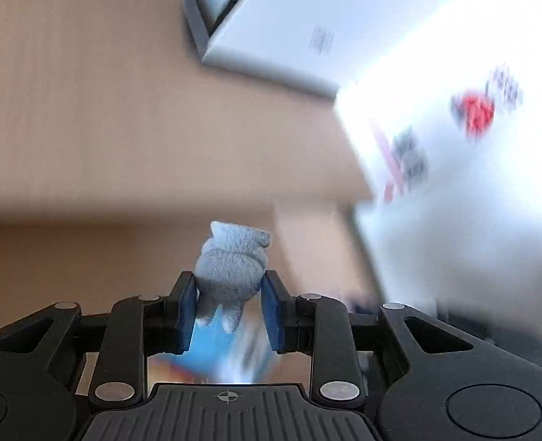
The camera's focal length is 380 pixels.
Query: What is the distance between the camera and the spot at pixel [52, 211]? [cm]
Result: Depth: 18.8 cm.
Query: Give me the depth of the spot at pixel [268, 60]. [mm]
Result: Estimated at 321 mm.
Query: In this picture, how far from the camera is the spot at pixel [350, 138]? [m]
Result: About 0.439 m from the camera.
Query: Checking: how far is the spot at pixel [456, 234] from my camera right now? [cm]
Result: 35.0 cm.
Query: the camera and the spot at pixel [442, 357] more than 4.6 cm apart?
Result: Yes
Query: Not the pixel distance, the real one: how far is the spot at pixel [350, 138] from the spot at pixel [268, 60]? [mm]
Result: I get 158 mm.
